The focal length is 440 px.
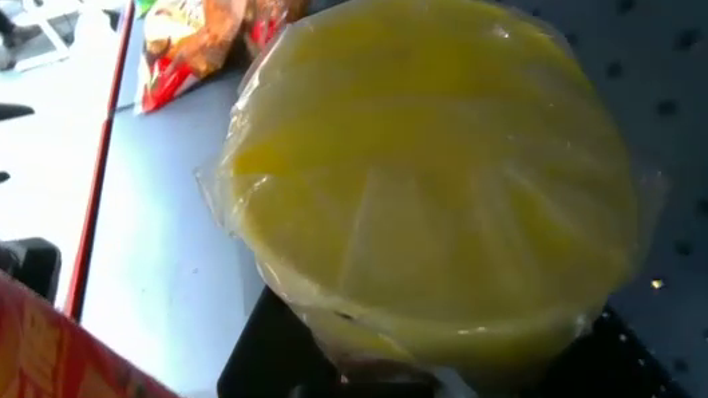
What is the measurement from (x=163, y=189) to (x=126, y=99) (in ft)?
0.567

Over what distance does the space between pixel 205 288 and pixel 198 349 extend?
1.85 inches

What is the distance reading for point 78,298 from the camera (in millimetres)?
345

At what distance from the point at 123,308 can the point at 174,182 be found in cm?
12.7

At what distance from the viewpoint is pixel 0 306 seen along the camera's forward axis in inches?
6.22

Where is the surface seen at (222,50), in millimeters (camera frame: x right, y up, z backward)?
(-152, 173, -511)

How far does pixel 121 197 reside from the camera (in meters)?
0.406

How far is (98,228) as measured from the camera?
1.263 ft

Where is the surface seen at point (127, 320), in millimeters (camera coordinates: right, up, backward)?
(-163, -88, -321)

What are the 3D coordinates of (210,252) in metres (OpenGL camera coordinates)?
(-0.113, -0.042, -0.349)

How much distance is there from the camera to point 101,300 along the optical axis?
338 mm

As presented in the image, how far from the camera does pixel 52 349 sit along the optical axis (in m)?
0.178

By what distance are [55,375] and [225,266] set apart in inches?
6.47

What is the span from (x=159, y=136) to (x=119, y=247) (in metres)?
0.144

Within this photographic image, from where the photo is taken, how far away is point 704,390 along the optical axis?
171mm

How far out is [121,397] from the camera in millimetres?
209

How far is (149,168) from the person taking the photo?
43.0 cm

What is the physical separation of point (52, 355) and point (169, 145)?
30.7 centimetres
